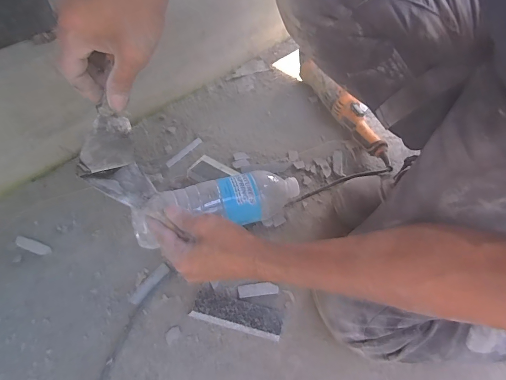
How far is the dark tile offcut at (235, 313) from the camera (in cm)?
43.1
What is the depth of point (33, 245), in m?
0.48
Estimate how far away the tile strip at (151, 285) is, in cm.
45.7
